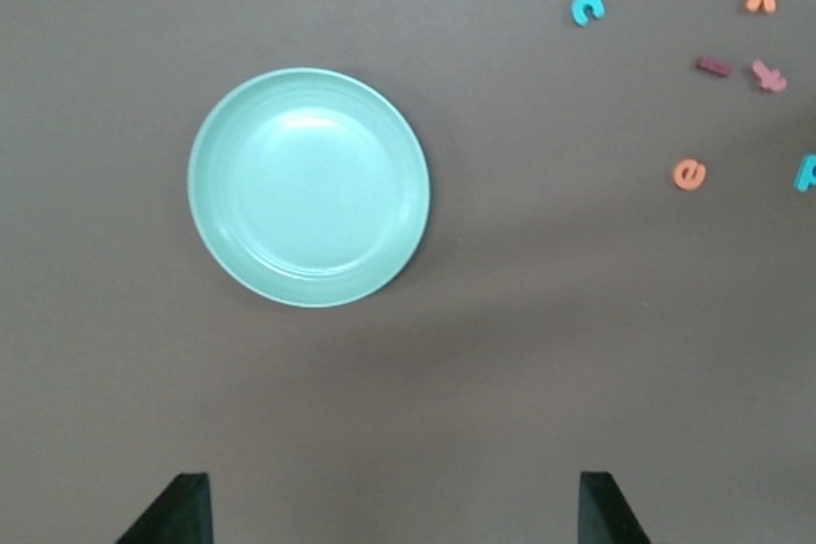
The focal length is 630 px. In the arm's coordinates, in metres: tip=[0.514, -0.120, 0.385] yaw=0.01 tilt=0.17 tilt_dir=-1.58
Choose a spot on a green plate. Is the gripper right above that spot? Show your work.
Green plate: pixel (306, 187)
Where the gripper would land: (424, 214)
Error right in the picture ~ -0.101 m
Error up in the picture ~ 0.021 m
Picture right, in the arm's axes = (cos(yaw), sin(yaw)) = (cos(0.01), sin(0.01)) = (1.000, 0.010)
Picture up, in the arm's axes = (-sin(yaw), cos(yaw)) = (-0.010, 1.000)
Move = error right * picture right + error up * picture up = -0.101 * (1.000, 0.010) + 0.021 * (-0.010, 1.000) = (-0.101, 0.020) m
Goal = tip + move = (0.514, -0.120) + (-0.101, 0.020) = (0.413, -0.100) m
Distance to move = sqrt((-0.101)**2 + 0.020**2) = 0.103 m
Lined up (within 0.02 m)? 0.103 >= 0.02, so no
